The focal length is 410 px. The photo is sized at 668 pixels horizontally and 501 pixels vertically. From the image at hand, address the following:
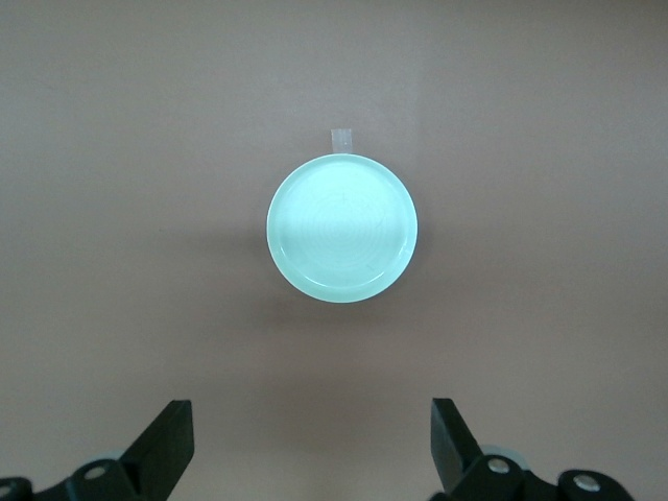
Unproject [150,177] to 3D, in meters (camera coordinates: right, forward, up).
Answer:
(-0.228, 0.491, 0.094)

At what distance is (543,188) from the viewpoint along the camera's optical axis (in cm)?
50.4

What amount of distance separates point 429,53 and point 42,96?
45.2 cm

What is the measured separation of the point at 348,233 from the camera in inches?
20.16

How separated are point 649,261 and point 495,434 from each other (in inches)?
12.44

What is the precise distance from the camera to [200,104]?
472 millimetres

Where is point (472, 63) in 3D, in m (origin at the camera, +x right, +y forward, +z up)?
(0.157, 0.466, 0.223)

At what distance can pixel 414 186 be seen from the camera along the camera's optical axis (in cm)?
50.1

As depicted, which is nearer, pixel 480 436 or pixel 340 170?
pixel 340 170

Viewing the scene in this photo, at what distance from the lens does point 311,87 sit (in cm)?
47.0

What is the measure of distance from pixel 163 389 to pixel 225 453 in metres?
0.13

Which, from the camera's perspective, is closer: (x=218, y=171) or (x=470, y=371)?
(x=218, y=171)

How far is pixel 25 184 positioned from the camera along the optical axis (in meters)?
0.49

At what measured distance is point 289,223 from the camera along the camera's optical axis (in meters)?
0.51

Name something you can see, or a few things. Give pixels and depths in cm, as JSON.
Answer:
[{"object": "small tape strip", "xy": [341, 139], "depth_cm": 48.6}, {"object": "green plate", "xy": [342, 229], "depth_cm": 51.0}]

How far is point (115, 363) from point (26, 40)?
1.326 feet

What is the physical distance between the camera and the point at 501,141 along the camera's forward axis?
1.604 ft

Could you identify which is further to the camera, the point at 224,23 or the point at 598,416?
the point at 598,416
